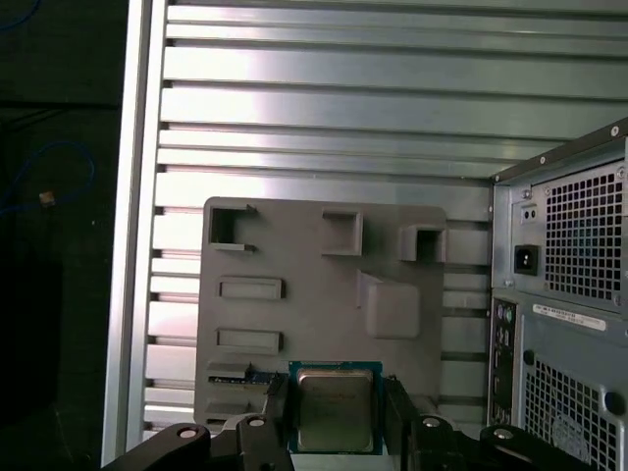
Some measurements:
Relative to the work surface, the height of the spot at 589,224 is 11.1 centimeters.
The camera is 35.2 centimeters above the work surface.
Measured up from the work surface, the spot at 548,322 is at 8.9 centimeters.
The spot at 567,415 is 11.1 centimeters above the work surface.
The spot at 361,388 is 19.9 centimeters above the work surface.
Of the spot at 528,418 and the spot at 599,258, the spot at 528,418 is lower.
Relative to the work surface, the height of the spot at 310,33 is 0.0 centimeters.
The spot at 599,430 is 13.8 centimeters above the work surface.
